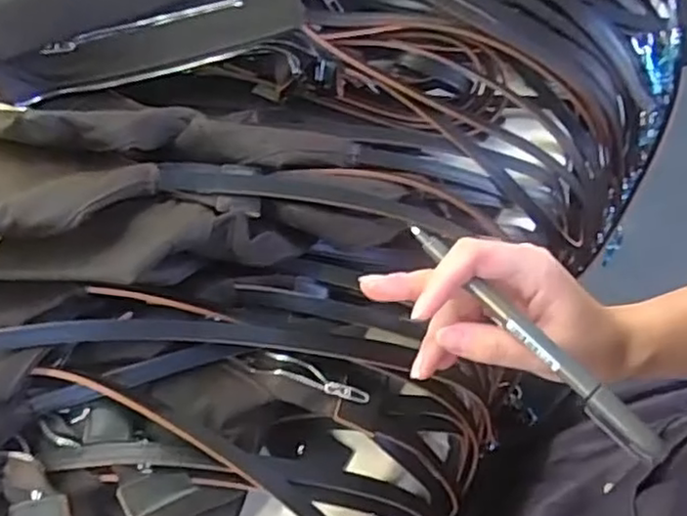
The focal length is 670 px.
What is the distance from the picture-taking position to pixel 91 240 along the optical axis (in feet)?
1.225

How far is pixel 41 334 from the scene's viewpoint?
0.370m

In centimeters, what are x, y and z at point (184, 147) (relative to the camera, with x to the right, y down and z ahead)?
(-10.1, -7.0, 42.7)

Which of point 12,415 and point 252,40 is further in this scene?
point 252,40

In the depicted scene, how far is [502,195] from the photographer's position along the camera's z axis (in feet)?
1.597

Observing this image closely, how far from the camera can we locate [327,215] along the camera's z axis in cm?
41.2

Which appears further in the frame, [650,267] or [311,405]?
[650,267]

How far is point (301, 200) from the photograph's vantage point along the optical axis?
1.335 ft

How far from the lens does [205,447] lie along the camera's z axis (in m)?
0.370

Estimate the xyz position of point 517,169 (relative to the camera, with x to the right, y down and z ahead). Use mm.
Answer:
(131, -67, 506)

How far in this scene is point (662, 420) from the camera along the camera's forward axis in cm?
52.3

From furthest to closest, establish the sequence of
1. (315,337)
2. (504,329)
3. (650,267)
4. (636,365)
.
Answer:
(650,267), (315,337), (636,365), (504,329)

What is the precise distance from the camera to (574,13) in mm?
584

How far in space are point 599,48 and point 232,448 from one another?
0.447m

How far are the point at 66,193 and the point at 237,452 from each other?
17.2cm

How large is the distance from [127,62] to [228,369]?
0.236 metres

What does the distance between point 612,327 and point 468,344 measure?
85mm

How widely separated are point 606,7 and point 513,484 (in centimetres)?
42.5

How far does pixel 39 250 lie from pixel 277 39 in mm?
204

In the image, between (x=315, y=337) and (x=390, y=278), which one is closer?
(x=390, y=278)

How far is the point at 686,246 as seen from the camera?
7.310 ft

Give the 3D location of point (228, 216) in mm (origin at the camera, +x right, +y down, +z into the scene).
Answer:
(-68, -24, 396)

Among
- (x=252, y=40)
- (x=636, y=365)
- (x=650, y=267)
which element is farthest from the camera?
(x=650, y=267)
